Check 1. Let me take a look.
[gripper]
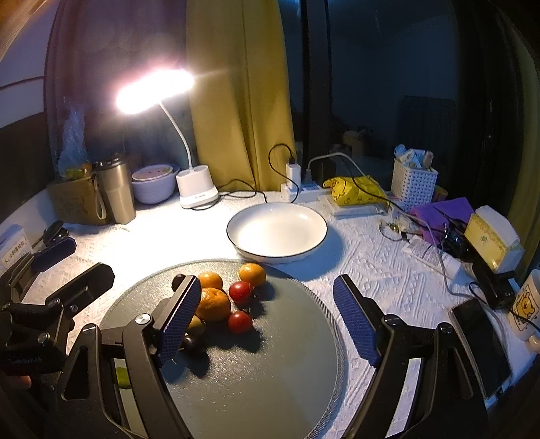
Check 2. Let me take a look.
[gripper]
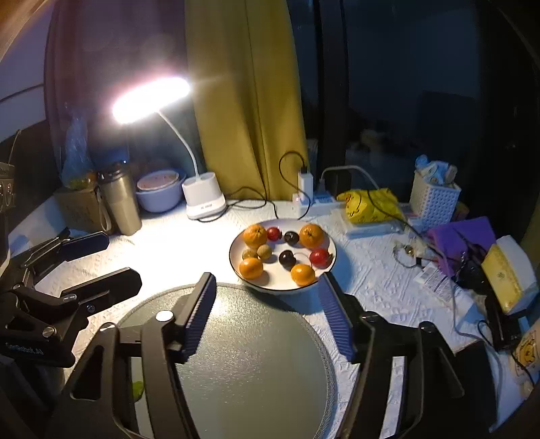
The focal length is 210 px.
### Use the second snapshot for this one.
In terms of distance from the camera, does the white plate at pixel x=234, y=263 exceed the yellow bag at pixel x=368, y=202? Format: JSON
{"result": false}

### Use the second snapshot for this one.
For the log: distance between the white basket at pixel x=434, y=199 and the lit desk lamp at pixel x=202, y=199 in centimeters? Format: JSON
{"result_cm": 54.5}

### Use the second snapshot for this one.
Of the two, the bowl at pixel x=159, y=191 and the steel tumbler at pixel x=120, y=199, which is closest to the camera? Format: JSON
{"result": "steel tumbler"}

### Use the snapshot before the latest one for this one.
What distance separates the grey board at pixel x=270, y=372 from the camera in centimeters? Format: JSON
{"result_cm": 17.3}

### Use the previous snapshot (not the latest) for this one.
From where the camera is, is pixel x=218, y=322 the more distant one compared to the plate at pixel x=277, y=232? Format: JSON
{"result": false}

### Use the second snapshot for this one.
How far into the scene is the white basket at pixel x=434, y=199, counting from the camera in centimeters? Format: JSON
{"result_cm": 33.3}

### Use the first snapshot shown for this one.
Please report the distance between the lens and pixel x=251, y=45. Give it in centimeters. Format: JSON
{"result_cm": 34.6}

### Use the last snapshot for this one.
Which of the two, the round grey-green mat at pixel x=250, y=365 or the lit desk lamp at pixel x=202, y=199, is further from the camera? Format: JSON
{"result": "lit desk lamp"}

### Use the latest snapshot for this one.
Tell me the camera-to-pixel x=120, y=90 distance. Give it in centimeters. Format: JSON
{"result_cm": 39.8}

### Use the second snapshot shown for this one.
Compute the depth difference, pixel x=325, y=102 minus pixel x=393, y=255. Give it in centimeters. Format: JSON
{"result_cm": 9.5}

